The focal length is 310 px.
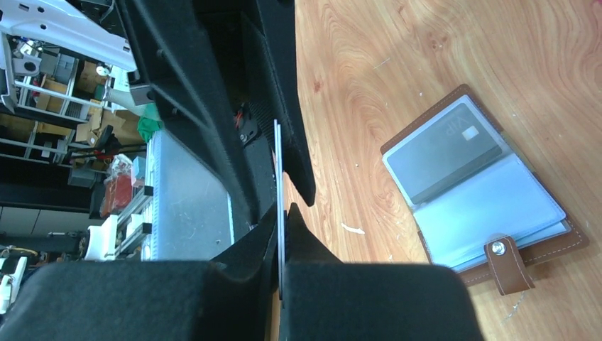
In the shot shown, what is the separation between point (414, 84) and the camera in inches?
12.65

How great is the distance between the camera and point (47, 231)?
3542 mm

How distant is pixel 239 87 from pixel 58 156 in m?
5.045

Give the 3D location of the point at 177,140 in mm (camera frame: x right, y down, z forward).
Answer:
(-59, -14, 149)

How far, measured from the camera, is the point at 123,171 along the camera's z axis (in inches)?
137.09

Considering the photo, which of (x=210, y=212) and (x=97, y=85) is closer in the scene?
(x=210, y=212)

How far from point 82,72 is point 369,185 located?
4720 mm

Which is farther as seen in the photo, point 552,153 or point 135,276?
point 552,153

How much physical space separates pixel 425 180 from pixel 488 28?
0.494 feet

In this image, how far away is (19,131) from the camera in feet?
12.843

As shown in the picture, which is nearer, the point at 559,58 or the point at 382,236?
the point at 559,58

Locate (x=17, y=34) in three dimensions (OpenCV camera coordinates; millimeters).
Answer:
(-327, -156, 354)

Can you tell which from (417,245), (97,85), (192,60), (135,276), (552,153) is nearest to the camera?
(135,276)

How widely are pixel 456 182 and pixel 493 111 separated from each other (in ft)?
0.225

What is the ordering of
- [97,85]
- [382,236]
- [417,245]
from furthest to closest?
[97,85] > [382,236] > [417,245]

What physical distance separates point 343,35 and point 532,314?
1.203 feet

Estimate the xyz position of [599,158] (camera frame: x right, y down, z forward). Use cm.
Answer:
(20.5, -0.7, 20.6)

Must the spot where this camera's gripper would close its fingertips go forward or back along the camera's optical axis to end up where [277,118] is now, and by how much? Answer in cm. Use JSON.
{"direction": "back", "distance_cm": 2.6}

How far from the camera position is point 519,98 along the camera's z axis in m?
0.248

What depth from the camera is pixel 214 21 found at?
0.437ft

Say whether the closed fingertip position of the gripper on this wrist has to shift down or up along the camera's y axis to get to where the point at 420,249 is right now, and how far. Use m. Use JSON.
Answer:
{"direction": "down", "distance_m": 0.055}

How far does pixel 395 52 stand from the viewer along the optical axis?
13.74 inches

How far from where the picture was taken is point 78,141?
397.9 centimetres

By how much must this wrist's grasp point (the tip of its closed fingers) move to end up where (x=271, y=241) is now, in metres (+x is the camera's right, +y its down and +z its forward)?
(-0.002, 0.003, -0.055)

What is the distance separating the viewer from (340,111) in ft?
1.292

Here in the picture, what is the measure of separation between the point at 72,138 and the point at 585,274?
200.15 inches

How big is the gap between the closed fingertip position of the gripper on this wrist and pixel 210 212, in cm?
47.4
